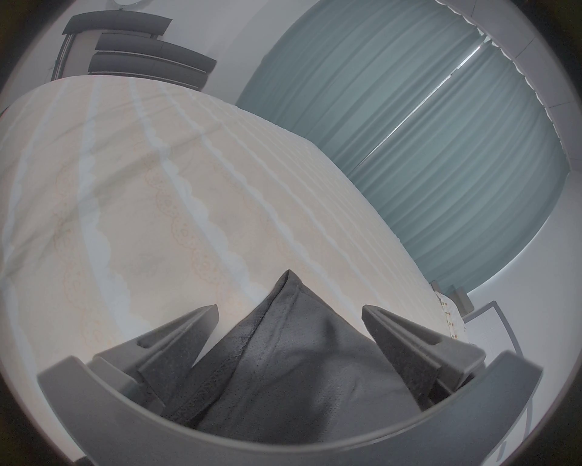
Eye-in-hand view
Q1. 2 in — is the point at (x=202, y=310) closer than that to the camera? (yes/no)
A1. No.

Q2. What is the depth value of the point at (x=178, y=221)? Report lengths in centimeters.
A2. About 10.0 cm from the camera.

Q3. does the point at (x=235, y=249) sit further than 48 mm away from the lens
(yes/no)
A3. Yes.

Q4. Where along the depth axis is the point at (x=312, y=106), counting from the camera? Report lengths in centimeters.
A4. Close to 121.9 cm.

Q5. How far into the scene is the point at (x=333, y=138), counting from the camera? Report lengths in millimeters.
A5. Roughly 1236 mm.

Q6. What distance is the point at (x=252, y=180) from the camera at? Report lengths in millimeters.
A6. I'd say 195 mm.

